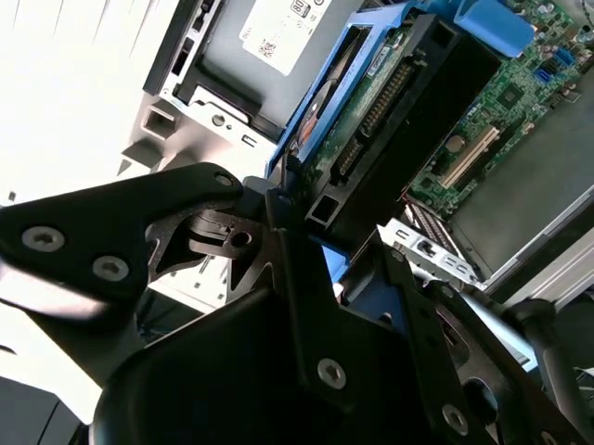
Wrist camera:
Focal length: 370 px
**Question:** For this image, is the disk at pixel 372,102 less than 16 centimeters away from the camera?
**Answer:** yes

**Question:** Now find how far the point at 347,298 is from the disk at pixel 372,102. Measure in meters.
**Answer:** 0.063 meters

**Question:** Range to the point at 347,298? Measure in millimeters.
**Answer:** 124 millimeters

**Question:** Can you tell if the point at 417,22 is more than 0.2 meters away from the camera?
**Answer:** no

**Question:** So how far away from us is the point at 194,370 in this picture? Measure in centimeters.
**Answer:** 6.3 centimeters

